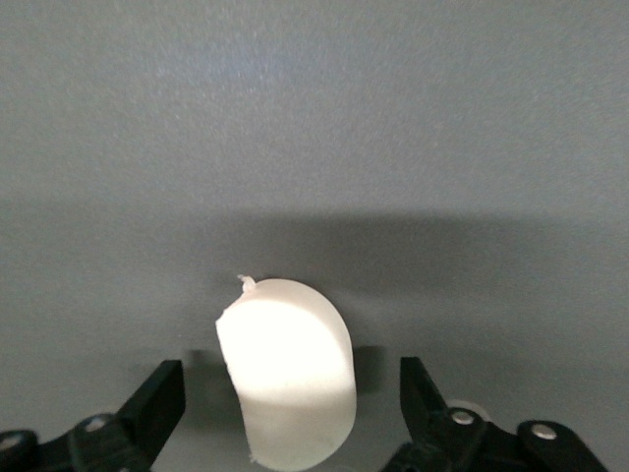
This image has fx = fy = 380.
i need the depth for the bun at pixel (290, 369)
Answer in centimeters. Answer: 12.7 centimeters
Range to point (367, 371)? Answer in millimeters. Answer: 149 millimeters
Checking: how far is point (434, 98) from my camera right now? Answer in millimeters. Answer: 129 millimeters
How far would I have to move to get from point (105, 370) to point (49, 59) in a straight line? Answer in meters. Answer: 0.114 meters
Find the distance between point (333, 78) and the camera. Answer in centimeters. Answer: 12.8 centimeters
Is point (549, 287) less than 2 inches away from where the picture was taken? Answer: no
